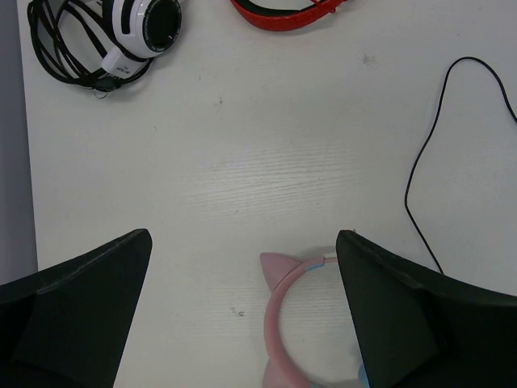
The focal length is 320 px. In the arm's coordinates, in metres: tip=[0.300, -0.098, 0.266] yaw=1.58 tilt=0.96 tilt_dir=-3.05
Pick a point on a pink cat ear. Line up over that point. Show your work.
Pink cat ear: pixel (270, 373)
Where the gripper would land: (272, 226)
Gap right in the picture: about -0.003 m
Gap up in the picture: about -0.186 m
Picture right, in the arm's axes = (cos(yaw), sin(yaw)) = (cos(1.58), sin(1.58)) = (-0.009, 1.000)
Picture up, in the arm's axes = (-sin(yaw), cos(yaw)) = (-1.000, -0.009)
Move = gap right * picture right + gap up * picture up = -0.003 * (-0.009, 1.000) + (-0.186) * (-1.000, -0.009) = (0.186, -0.001) m
Target = tip + move = (0.300, -0.098) + (0.186, -0.001) = (0.486, -0.099) m
Distance to move = sqrt(0.186^2 + (-0.001)^2) = 0.186 m
Lined up before moving (within 0.02 m)? 0.186 >= 0.02, so no
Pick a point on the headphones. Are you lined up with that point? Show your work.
Headphones: pixel (142, 27)
Where the gripper would land: (272, 226)
Gap right in the picture: about -0.142 m
Gap up in the picture: about 0.220 m
Picture right, in the arm's axes = (cos(yaw), sin(yaw)) = (cos(1.58), sin(1.58)) = (-0.009, 1.000)
Picture up, in the arm's axes = (-sin(yaw), cos(yaw)) = (-1.000, -0.009)
Move = gap right * picture right + gap up * picture up = -0.142 * (-0.009, 1.000) + 0.220 * (-1.000, -0.009) = (-0.219, -0.144) m
Target = tip + move = (0.300, -0.098) + (-0.219, -0.144) = (0.081, -0.242) m
Distance to move = sqrt((-0.219)^2 + (-0.144)^2) = 0.262 m
Lined up (within 0.02 m)? 0.262 >= 0.02, so no
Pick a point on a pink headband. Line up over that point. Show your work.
Pink headband: pixel (283, 270)
Where the gripper would land: (272, 226)
Gap right in the picture: about 0.013 m
Gap up in the picture: about -0.055 m
Picture right, in the arm's axes = (cos(yaw), sin(yaw)) = (cos(1.58), sin(1.58)) = (-0.009, 1.000)
Picture up, in the arm's axes = (-sin(yaw), cos(yaw)) = (-1.000, -0.009)
Move = gap right * picture right + gap up * picture up = 0.013 * (-0.009, 1.000) + (-0.055) * (-1.000, -0.009) = (0.055, 0.013) m
Target = tip + move = (0.300, -0.098) + (0.055, 0.013) = (0.355, -0.085) m
Distance to move = sqrt(0.055^2 + 0.013^2) = 0.057 m
Lined up before moving (within 0.02 m)? 0.057 >= 0.02, so no
